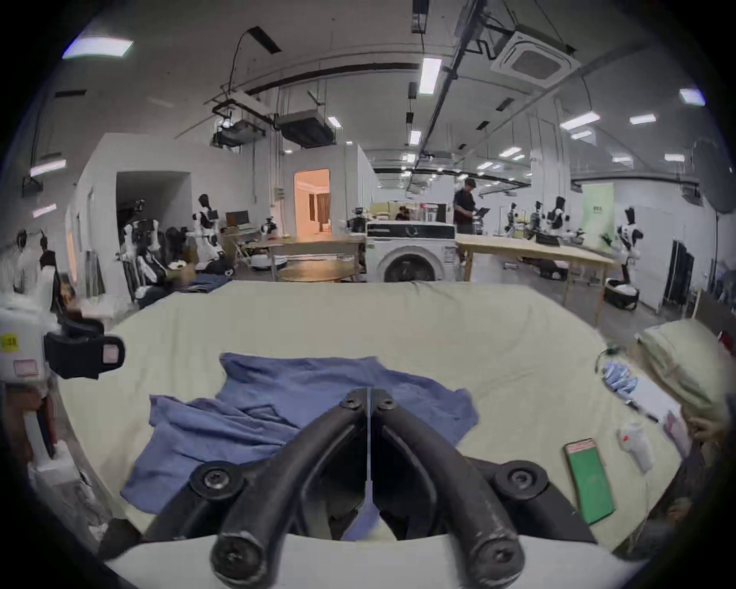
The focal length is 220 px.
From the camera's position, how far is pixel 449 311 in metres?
0.709

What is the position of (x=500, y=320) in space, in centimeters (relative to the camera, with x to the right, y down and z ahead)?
(43.6, 8.6, 63.2)

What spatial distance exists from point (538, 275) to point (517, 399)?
421.5 cm

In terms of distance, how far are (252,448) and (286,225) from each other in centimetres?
683.3

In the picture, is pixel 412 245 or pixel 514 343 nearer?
pixel 514 343

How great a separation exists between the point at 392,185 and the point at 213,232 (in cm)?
652.8

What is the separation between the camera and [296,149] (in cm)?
551.1

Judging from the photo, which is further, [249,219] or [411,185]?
[411,185]

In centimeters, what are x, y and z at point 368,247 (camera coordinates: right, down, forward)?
(0.1, -30.5, 139.0)

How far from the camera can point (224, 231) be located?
4.333 metres

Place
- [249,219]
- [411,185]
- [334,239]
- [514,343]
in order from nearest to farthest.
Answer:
[514,343] < [334,239] < [249,219] < [411,185]

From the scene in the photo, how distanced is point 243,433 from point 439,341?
49.0cm

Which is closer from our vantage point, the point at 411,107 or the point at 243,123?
the point at 243,123

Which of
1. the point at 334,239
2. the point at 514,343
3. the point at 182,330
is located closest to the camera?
the point at 514,343

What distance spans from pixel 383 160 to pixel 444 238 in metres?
7.682

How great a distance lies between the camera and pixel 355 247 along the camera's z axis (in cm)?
151.2

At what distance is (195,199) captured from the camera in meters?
3.563

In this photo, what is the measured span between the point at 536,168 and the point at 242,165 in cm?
841.3

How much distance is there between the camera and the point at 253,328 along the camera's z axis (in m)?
0.624

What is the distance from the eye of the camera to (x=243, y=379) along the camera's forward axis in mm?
387

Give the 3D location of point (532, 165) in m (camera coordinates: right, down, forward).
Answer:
(4.813, -3.784, 4.432)

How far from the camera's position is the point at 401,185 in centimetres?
754.8

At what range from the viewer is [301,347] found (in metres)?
0.534
